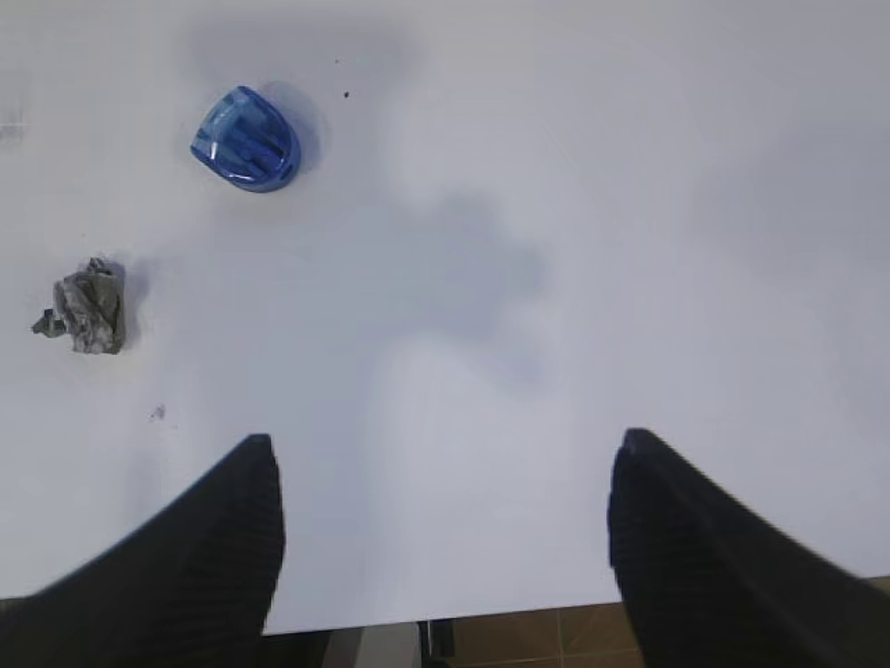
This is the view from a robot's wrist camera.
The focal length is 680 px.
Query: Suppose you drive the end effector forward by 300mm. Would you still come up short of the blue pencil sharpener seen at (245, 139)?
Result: No
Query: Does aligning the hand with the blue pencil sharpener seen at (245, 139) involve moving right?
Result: No
